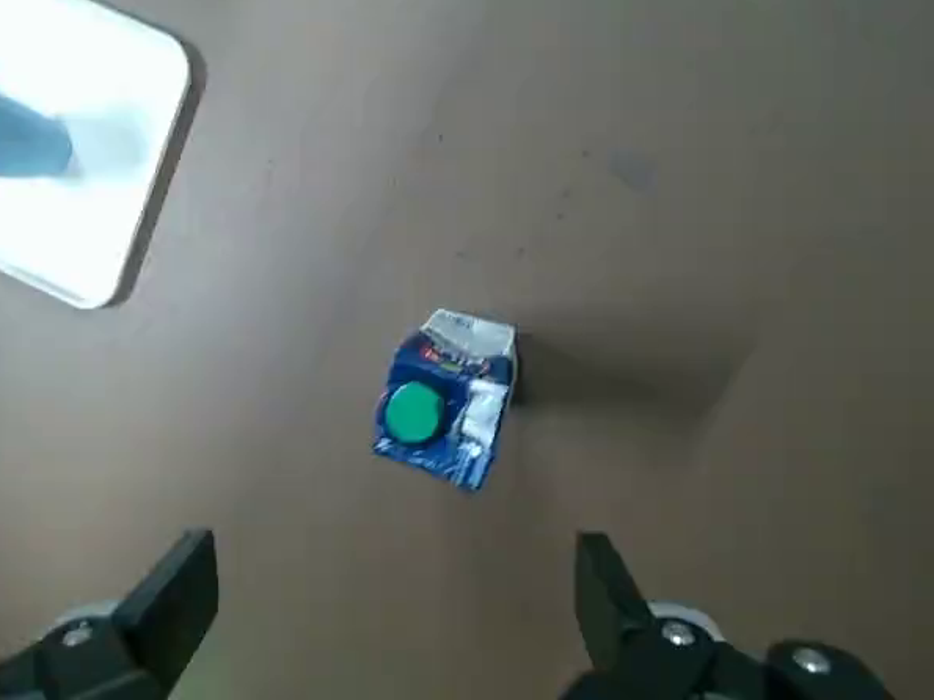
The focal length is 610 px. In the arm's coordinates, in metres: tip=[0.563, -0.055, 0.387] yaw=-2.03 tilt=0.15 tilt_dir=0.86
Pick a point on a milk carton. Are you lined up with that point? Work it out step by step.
Milk carton: pixel (448, 399)
Spot straight below the gripper: (469, 394)
Error right in the image ≈ -0.013 m
Error up in the image ≈ -0.004 m
Image right, in the arm's axes = (cos(yaw), sin(yaw)) = (cos(-2.03), sin(-2.03)) = (-0.443, -0.896)
Image up, in the arm's axes = (-sin(yaw), cos(yaw)) = (0.896, -0.443)
Move = error right × image right + error up × image up = -0.013 × (-0.443, -0.896) + (-0.004) × (0.896, -0.443) = (0.002, 0.013) m
Goal = tip + move = (0.563, -0.055) + (0.002, 0.013) = (0.565, -0.042) m
Distance to move = √(0.002² + 0.013²) = 0.013 m
Lined up (within 0.02 m)? 0.013 < 0.02, so yes
